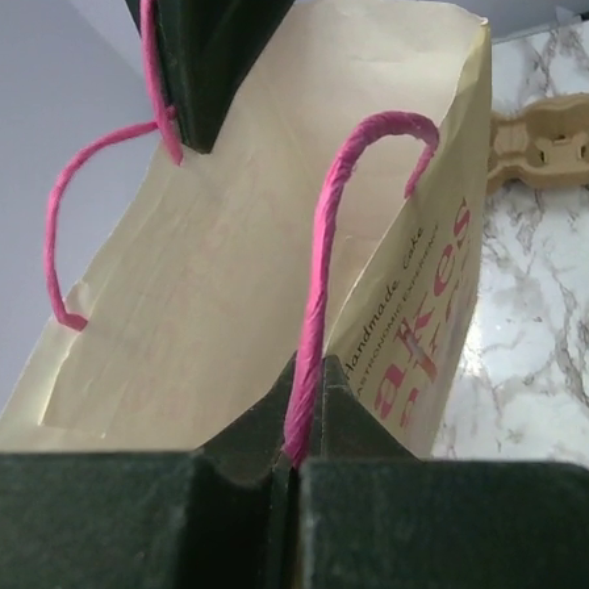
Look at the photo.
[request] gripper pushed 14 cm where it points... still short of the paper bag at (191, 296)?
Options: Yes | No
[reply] No
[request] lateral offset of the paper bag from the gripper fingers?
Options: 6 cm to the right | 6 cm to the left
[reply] 6 cm to the left
